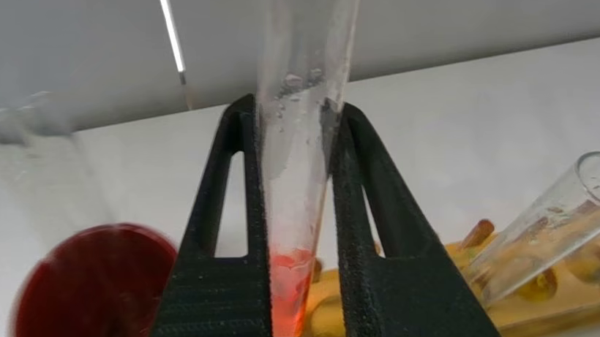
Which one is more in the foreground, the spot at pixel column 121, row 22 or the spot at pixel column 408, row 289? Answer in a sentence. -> The spot at pixel column 408, row 289 is nearer.
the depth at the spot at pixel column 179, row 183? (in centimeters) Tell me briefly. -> Estimated at 34.3 cm.
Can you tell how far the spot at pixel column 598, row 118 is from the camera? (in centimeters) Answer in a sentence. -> I'd estimate 38.3 cm.
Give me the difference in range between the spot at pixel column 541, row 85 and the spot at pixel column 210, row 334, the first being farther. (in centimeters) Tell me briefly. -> 32.9 cm, approximately.
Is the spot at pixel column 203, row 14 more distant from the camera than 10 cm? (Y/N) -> Y
